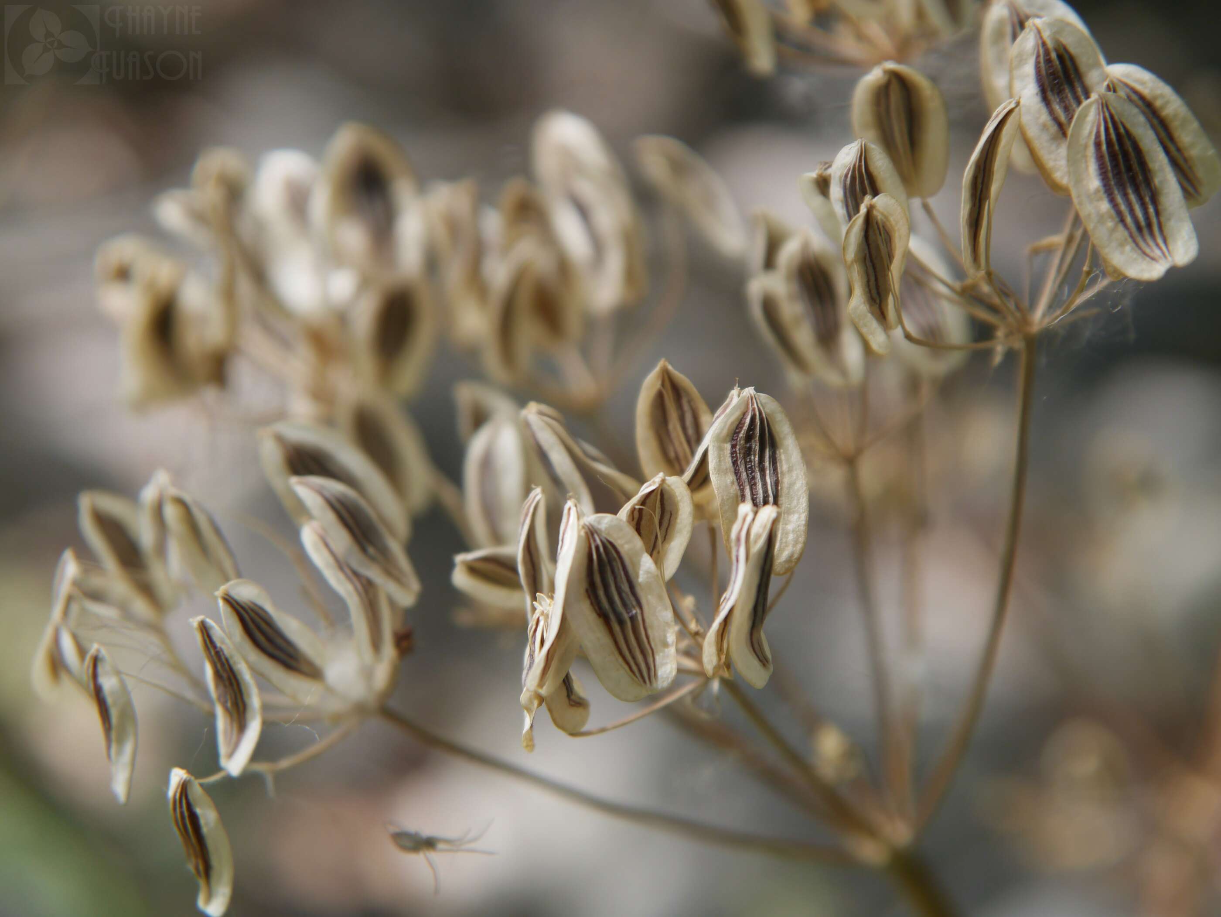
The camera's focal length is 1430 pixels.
Need depth of the surface at column 113, row 266 from the camera. [inches]
about 4.4 in

What's the camera depth reading for the papery seed husk seen at column 619, row 608? [inches]
about 2.8 in

is the camera less than 1.7 in away from the small insect
nope

